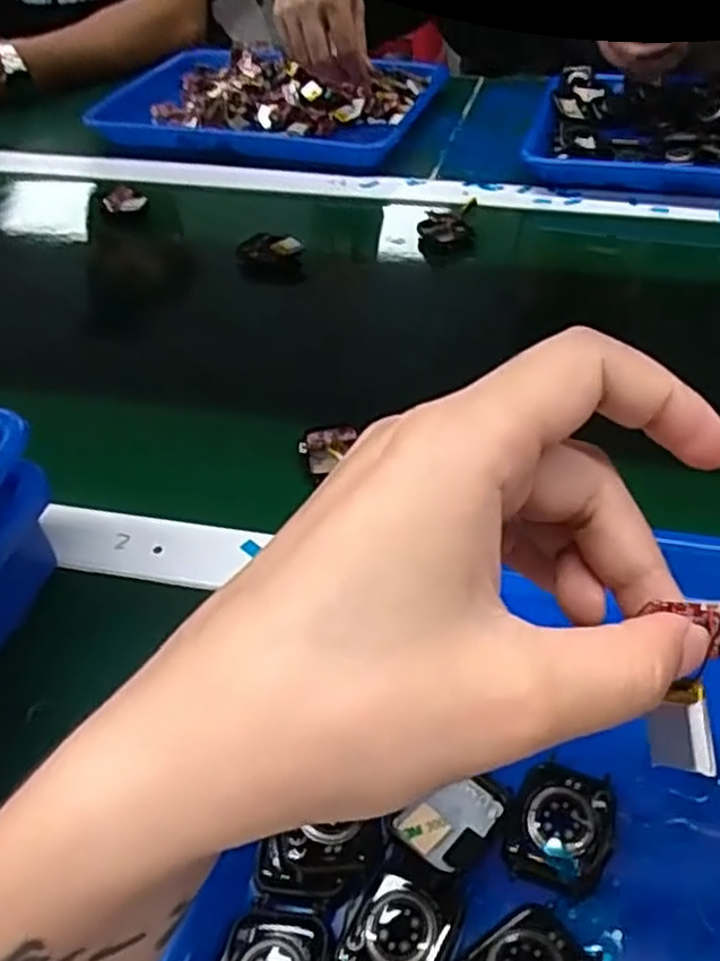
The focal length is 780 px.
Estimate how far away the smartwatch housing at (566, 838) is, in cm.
29.6
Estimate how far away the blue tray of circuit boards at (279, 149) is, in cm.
84.0
